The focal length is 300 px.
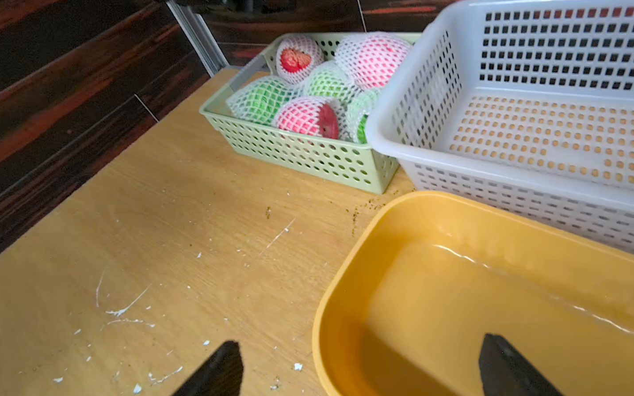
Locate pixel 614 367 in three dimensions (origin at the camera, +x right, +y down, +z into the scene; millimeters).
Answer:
(203, 109, 181)

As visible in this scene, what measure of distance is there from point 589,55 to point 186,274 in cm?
52.8

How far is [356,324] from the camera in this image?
0.828ft

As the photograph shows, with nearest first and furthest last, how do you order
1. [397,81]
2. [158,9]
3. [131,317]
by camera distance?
[397,81] < [131,317] < [158,9]

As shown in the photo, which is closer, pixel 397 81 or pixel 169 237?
pixel 397 81

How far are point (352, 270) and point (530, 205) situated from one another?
0.150 meters

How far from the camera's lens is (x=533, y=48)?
0.319 meters

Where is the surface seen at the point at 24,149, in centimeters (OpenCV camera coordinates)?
(-52.2, -8.4, 61.1)

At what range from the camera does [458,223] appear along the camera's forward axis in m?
0.244

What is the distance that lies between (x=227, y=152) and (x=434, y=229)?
36.9cm

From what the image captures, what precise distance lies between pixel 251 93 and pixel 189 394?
0.417 meters

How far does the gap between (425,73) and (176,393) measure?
33.0 cm

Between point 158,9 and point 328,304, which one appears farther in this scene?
point 158,9

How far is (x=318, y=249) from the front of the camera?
334mm

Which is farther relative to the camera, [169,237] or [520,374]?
[169,237]

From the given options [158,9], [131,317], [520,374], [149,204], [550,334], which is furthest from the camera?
[158,9]

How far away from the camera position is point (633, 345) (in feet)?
0.598

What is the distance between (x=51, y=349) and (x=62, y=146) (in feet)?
1.345

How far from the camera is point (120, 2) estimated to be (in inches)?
25.30

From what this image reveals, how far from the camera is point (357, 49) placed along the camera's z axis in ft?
1.265

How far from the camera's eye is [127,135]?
0.723m

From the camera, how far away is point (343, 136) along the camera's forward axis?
385mm

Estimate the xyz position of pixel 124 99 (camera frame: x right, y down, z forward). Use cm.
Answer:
(-41.0, -20.2, 69.9)
